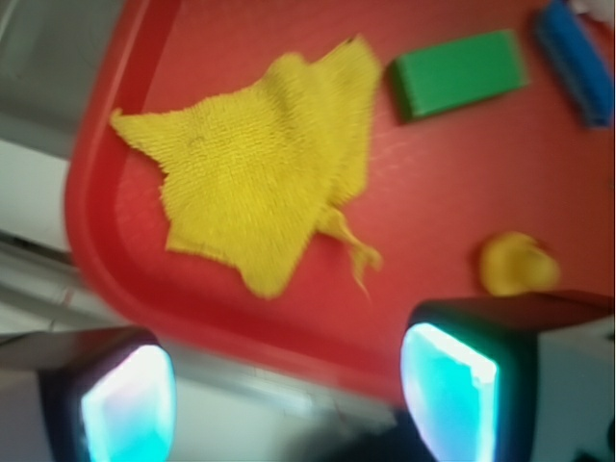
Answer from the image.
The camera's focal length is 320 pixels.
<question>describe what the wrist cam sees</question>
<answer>A red tray holds a crumpled yellow cloth, a green rectangular block, a small rounded yellow object and a blue item near the top right. Two gripper fingers with bright cyan-white glowing tips show at the bottom edge. A grey and white surface is visible outside the tray.</answer>
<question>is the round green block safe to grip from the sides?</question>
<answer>It's rectangular, not round; gripping its sides should work.</answer>
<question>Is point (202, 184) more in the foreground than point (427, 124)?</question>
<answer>Yep.</answer>
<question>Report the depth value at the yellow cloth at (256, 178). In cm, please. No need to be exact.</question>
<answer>12</answer>
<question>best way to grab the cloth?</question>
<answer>Pinch a raised fold, then lift.</answer>
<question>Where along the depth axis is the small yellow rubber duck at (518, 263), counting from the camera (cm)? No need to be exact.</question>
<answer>14</answer>
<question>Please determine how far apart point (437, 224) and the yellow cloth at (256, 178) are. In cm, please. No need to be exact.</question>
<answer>9</answer>
